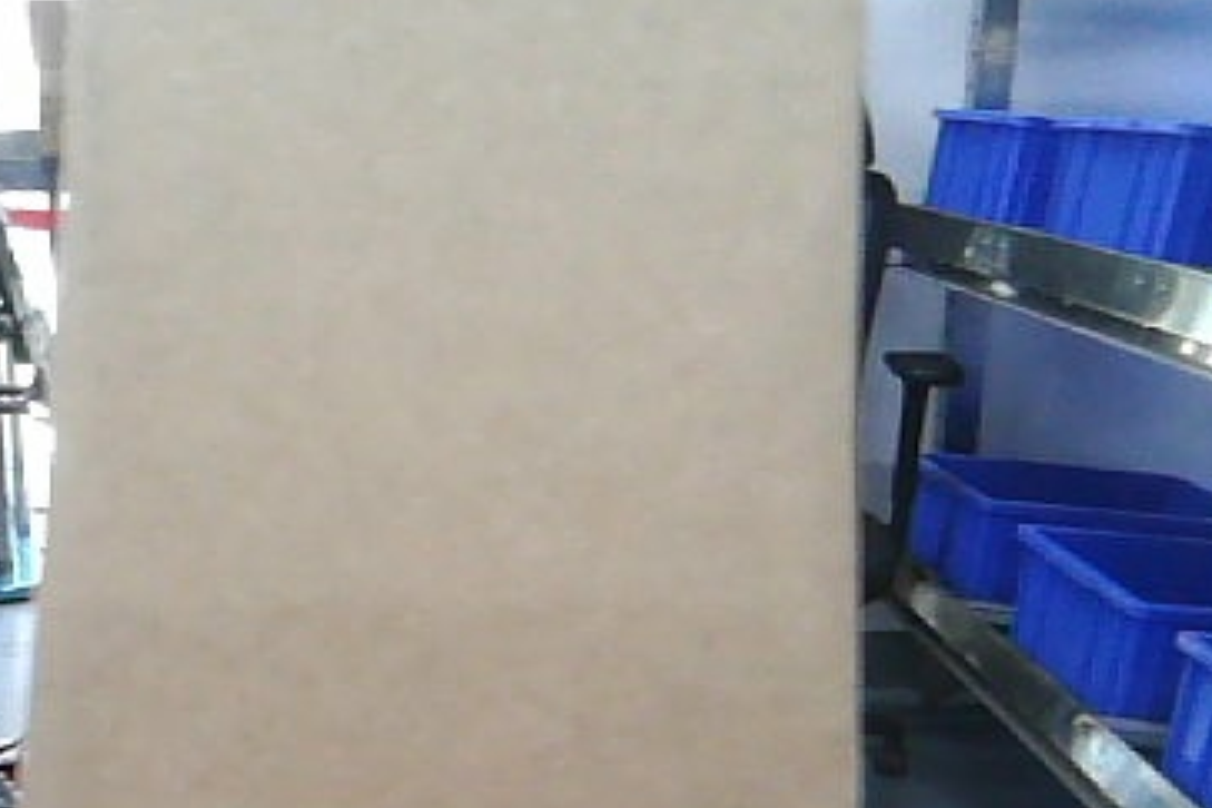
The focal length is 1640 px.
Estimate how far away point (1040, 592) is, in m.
2.11
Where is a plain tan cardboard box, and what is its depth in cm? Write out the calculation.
Pixel: (439, 499)
Endpoints: (42, 627), (857, 634)
Apparent size = sqrt((857 - 42)^2 + (634 - 627)^2) = 815 px
Real size ≈ 4.2 cm
Distance from the camera = focal length * real size / apparent size = 1640 * 4.2 / 815 = 8.5 cm
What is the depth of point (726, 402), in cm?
8.6
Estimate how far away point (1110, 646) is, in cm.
193.4
